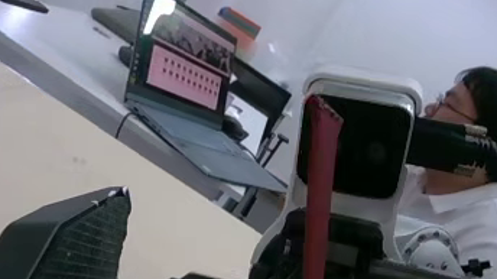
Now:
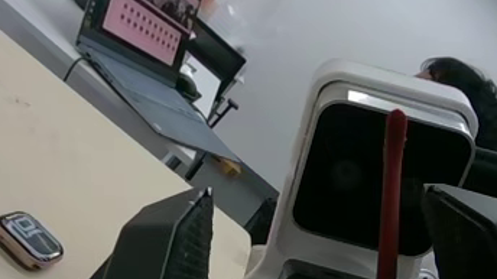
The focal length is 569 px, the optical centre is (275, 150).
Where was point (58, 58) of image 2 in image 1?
[109, 116]
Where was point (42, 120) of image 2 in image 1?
[95, 174]
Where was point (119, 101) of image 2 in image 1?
[168, 149]
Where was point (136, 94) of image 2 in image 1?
[184, 141]
